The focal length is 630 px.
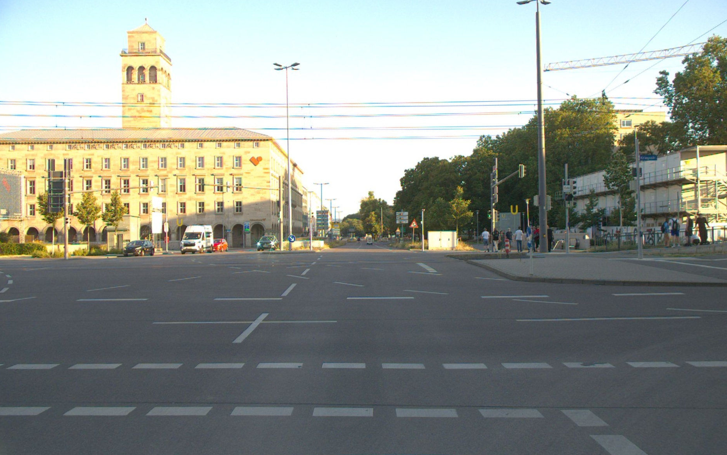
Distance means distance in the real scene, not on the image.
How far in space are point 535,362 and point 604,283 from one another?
9363 millimetres

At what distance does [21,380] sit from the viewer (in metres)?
6.56

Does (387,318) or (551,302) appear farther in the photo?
(551,302)

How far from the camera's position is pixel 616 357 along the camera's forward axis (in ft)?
24.3

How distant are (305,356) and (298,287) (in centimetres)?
890

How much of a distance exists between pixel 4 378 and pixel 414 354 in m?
4.51

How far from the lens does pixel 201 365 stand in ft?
23.4

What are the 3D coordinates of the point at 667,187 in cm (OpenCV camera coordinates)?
(2960, -365, 6082)

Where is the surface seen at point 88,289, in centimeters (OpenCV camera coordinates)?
(-725, 156, 1664)

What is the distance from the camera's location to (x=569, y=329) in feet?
30.7

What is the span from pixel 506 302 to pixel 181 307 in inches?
254

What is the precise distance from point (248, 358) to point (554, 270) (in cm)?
1268

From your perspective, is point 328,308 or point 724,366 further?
point 328,308

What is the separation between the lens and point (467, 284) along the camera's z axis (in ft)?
53.5

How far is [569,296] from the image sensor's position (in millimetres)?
13484

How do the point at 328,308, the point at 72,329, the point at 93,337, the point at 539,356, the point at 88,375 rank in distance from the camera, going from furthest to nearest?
the point at 328,308 > the point at 72,329 > the point at 93,337 > the point at 539,356 > the point at 88,375

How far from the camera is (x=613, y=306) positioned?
11.6 meters

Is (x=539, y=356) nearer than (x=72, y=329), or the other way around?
(x=539, y=356)

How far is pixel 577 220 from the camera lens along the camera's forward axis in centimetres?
7911

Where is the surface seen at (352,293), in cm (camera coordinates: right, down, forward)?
(-27, 146, 1464)

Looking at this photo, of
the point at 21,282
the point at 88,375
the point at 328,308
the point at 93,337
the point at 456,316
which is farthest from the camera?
the point at 21,282

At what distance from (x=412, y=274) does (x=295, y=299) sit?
681 centimetres

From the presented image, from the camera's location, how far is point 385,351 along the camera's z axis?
26.0 feet
